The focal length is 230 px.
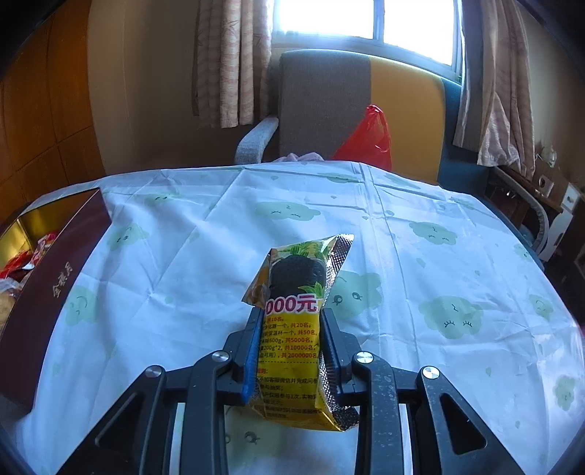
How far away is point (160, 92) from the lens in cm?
91.0

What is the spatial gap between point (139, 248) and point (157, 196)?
12.0cm

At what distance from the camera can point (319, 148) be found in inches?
33.78

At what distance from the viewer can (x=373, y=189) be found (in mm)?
299

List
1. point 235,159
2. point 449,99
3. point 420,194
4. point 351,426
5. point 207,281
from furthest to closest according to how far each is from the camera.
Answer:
point 449,99 > point 235,159 > point 420,194 > point 207,281 > point 351,426

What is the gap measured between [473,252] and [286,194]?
0.25m

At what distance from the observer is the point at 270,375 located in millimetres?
87

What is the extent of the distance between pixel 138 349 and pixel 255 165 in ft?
1.03

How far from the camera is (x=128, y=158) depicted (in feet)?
3.95

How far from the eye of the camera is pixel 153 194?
0.929 feet

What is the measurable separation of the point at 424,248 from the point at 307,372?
192 millimetres

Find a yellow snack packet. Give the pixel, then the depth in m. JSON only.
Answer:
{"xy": [296, 318], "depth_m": 0.102}

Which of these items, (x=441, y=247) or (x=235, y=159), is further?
(x=235, y=159)

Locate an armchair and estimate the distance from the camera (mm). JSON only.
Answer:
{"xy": [329, 106], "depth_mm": 760}

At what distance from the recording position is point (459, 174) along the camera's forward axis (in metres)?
0.82

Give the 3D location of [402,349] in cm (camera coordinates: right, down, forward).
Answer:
(7.5, 6.3, 12.8)

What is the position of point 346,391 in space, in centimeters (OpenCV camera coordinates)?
(2.0, 4.7, 6.6)

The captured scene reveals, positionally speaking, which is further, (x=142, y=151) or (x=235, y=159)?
(x=142, y=151)

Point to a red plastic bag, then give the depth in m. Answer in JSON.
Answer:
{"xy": [366, 139], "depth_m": 0.494}

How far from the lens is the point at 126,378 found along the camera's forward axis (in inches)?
3.97
